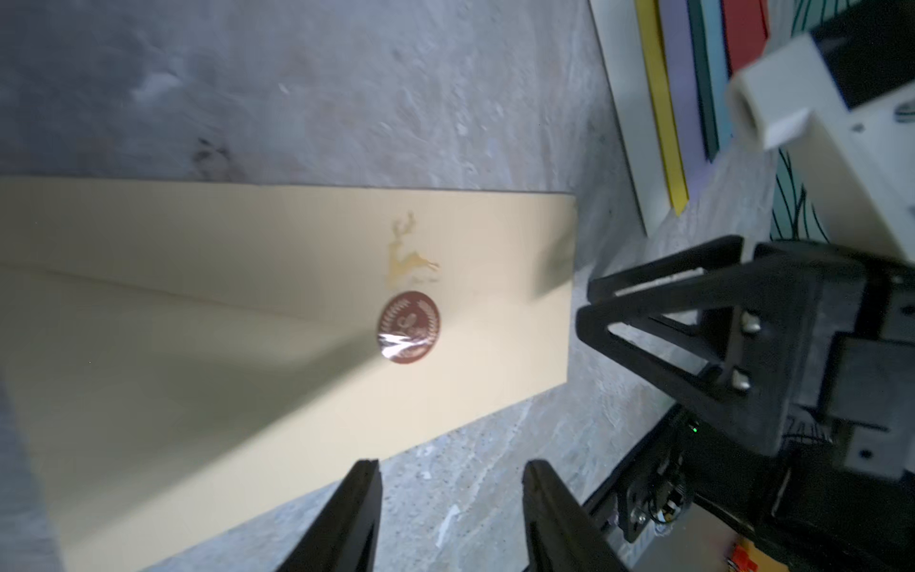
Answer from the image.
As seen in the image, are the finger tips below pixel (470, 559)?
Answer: No
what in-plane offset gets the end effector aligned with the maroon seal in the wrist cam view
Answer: Left by 1.9 centimeters / up by 1.1 centimeters
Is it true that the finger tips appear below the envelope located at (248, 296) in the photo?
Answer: Yes
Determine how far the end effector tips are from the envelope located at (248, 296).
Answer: 8.4 centimeters
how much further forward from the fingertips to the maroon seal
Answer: 5.7 centimeters
